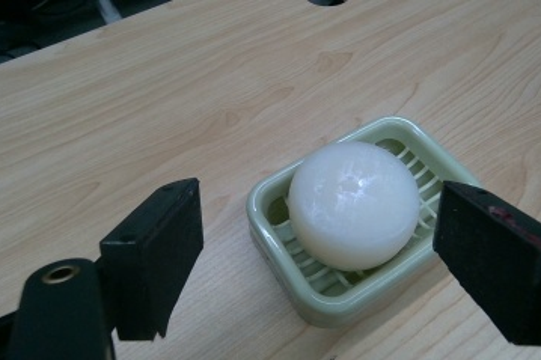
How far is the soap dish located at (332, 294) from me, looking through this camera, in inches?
6.4 in
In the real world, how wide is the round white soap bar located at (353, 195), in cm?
6.4 cm
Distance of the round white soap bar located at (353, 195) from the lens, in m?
0.156 m
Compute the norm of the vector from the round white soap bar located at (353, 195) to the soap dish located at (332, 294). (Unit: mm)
51 mm
